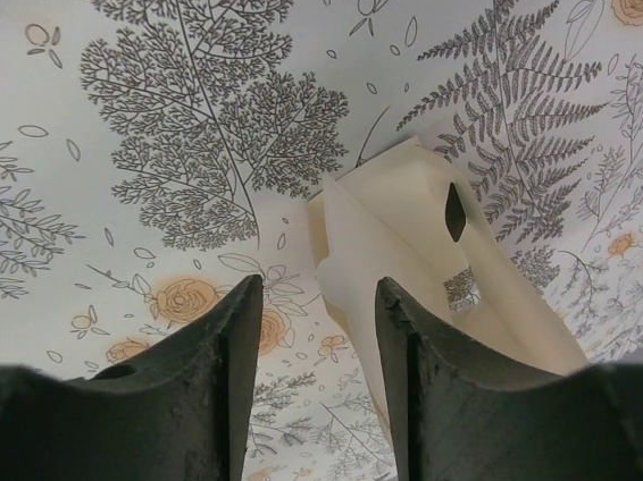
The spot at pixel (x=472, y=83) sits 17.9 centimeters from the camera.
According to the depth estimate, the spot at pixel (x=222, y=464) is 8.1 centimeters from the camera.
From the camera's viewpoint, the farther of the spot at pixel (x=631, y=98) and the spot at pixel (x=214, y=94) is the spot at pixel (x=631, y=98).
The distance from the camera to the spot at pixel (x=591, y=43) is 18.5 centimeters.
